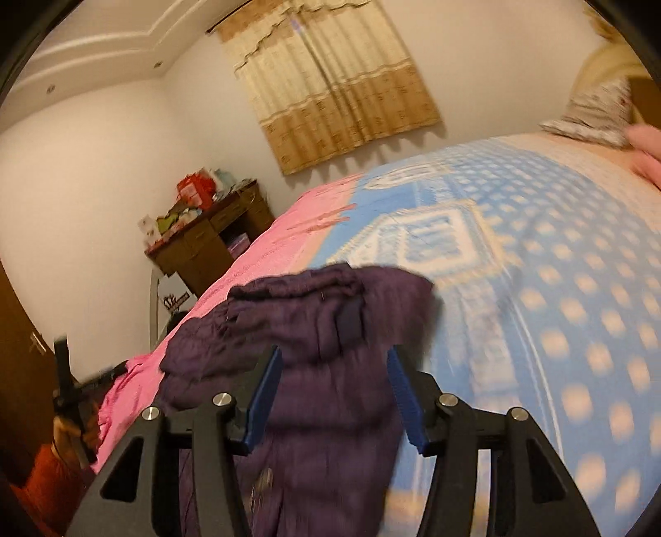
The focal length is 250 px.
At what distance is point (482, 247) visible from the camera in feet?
1.196

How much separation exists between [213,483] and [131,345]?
83.88 inches

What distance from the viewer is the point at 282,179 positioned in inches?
90.76

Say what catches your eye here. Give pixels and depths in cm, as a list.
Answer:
- ridge (305,284): 40.3 cm

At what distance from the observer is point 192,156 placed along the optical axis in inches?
87.08

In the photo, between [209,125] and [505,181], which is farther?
[209,125]

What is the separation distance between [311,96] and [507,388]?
2.276 meters

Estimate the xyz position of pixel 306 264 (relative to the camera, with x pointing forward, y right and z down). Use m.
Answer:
(0.585, -0.065, -0.046)

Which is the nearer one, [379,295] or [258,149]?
[379,295]

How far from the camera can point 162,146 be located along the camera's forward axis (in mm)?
1848

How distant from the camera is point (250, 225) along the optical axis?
7.414 ft

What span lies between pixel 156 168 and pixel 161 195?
0.302 metres

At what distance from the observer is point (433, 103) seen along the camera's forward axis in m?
1.526

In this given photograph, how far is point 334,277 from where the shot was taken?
0.391 m

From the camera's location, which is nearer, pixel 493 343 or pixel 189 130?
pixel 493 343

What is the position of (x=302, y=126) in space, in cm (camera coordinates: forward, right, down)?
(187.7, -27.6, -136.4)

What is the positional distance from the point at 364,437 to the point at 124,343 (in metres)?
2.042

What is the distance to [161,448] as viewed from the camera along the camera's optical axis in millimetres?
52
